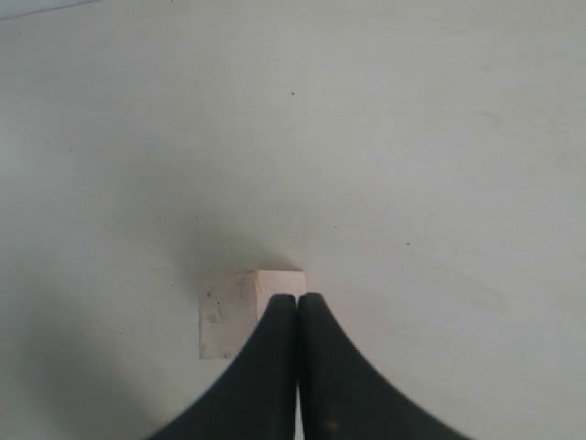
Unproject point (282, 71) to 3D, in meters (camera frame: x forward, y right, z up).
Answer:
(0.281, -0.006, 0.081)

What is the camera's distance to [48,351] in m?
0.400

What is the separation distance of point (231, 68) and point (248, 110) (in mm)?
40

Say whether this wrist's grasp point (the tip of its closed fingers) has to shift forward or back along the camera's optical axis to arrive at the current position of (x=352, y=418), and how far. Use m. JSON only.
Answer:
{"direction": "back", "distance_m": 0.055}

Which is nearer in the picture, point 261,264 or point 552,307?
point 552,307

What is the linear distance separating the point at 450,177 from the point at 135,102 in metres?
0.282

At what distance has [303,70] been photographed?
0.888ft

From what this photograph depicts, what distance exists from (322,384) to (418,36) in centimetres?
19.7

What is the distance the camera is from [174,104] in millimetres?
347

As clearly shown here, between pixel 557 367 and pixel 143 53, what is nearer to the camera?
pixel 557 367

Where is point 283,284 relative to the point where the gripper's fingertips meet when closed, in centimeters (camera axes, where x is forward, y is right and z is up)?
(11.5, -0.6, -1.0)

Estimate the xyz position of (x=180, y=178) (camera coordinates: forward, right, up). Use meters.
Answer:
(0.325, -0.080, 0.017)

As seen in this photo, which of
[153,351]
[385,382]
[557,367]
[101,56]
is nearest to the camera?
[385,382]

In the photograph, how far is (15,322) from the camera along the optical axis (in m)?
0.454

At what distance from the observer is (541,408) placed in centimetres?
16.6

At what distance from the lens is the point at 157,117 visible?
1.175 ft

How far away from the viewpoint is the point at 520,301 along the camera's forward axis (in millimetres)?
177

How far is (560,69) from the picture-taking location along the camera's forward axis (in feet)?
0.603

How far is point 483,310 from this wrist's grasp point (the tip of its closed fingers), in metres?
0.100

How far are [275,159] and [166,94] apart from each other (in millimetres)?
137

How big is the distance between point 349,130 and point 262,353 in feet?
0.568

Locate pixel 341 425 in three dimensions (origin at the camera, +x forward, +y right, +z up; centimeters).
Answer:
(6.3, 0.7, -3.1)

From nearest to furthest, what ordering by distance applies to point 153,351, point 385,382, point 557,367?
1. point 385,382
2. point 557,367
3. point 153,351

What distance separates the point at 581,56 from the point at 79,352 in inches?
15.22

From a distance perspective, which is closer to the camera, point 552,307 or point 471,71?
point 552,307

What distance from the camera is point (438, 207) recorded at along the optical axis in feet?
0.668

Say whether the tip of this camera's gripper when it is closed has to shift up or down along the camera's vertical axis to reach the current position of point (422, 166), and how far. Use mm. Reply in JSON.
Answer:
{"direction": "up", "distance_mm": 50}
